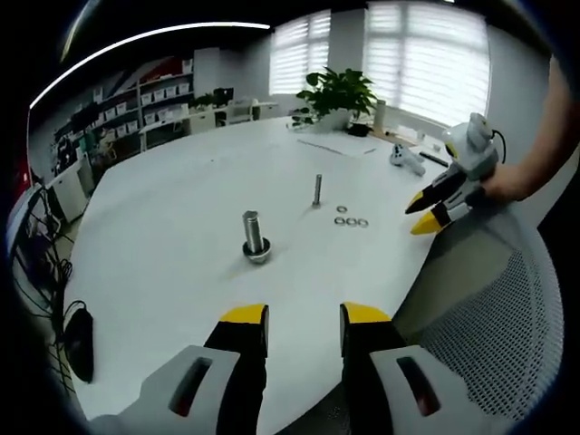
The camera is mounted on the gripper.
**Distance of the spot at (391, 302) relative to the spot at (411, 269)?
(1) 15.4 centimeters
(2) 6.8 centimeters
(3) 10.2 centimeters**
(2)

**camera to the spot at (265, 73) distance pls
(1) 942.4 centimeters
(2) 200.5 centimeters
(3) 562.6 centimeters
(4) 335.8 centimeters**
(4)

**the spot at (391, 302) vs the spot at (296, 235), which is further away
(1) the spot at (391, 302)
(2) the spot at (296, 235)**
(2)

